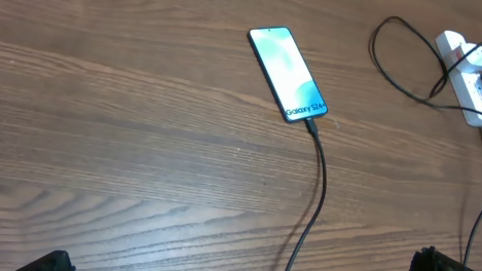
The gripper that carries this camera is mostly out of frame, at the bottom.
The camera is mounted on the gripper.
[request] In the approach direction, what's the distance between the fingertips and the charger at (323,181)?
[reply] 31.4 cm
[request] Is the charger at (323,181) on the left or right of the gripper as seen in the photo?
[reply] right
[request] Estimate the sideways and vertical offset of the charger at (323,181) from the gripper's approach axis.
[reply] right by 11.8 cm, down by 16.0 cm
